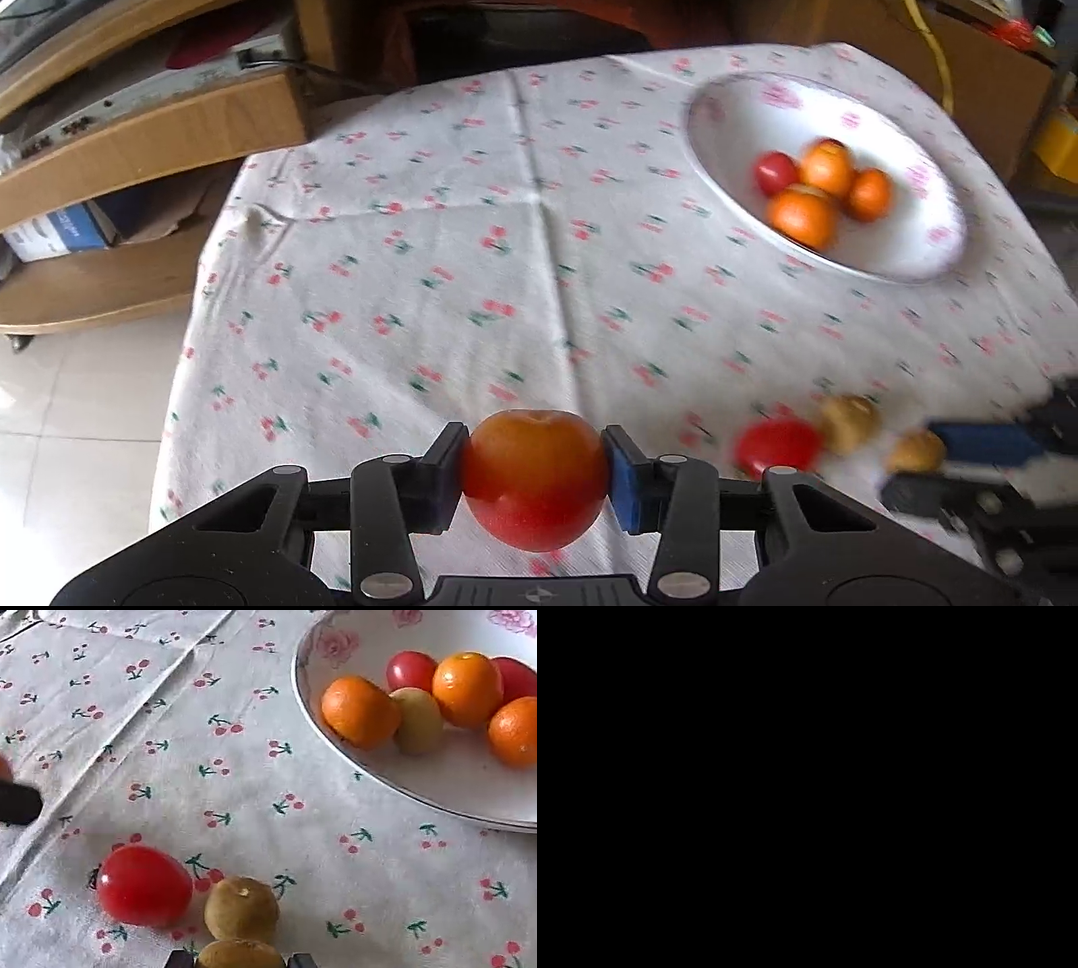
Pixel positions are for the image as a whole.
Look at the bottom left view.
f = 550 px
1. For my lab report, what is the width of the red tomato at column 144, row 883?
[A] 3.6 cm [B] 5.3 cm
[A] 3.6 cm
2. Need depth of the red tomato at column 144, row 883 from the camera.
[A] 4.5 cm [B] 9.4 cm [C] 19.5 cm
[C] 19.5 cm
